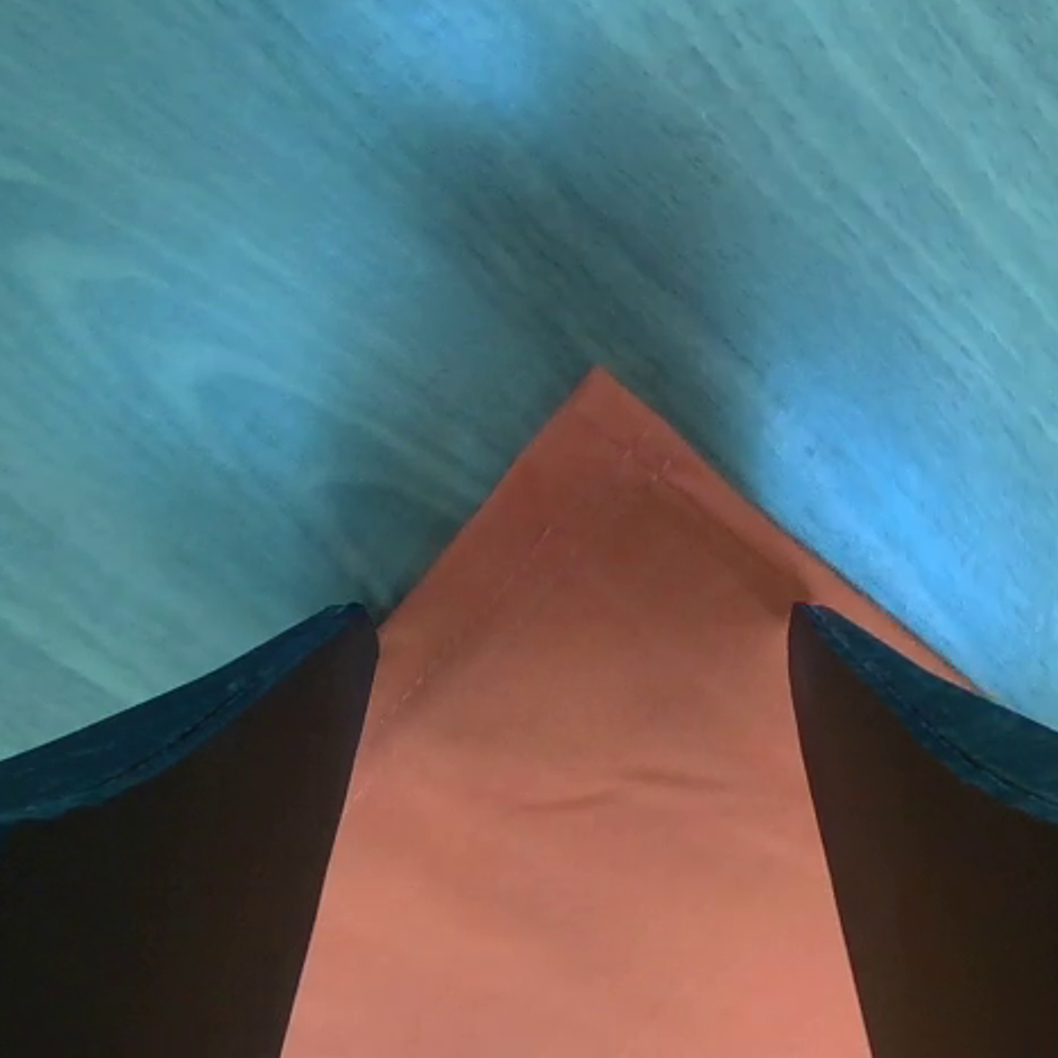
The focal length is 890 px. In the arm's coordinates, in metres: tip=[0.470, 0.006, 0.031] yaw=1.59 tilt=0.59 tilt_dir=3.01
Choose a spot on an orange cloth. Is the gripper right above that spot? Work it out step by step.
Orange cloth: pixel (578, 871)
Spot straight below the gripper: (576, 607)
Error right in the image ≈ 0.000 m
Error up in the image ≈ -0.059 m
Image right, in the arm's axes = (cos(yaw), sin(yaw)) = (cos(1.59), sin(1.59)) = (-0.019, 1.000)
Image up, in the arm's axes = (-sin(yaw), cos(yaw)) = (-1.000, -0.019)
Move = error right · image right + error up · image up = 0.000 · (-0.019, 1.000) + (-0.059) · (-1.000, -0.019) = (0.059, 0.001) m
Goal = tip + move = (0.470, 0.006) + (0.059, 0.001) = (0.529, 0.007) m
Distance to move = √(0.059² + 0.001²) = 0.059 m
Lined up (within 0.02 m)? 0.059 ≥ 0.02, so no
